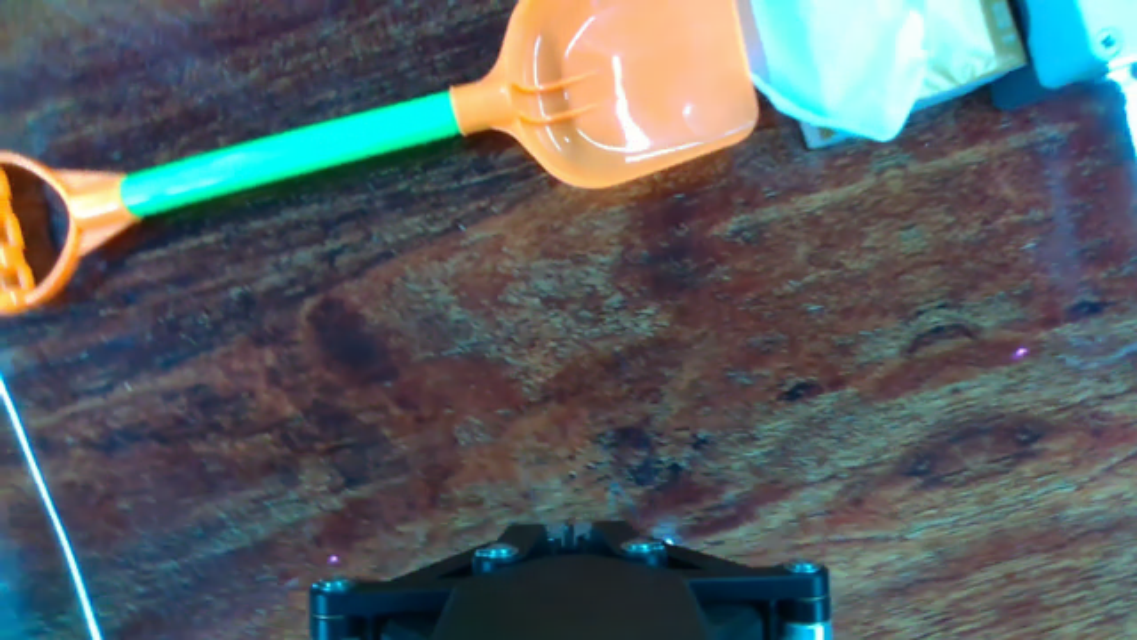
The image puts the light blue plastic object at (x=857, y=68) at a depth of 35.0 cm.
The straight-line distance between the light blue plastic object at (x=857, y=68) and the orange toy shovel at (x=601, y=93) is 11.7 cm.
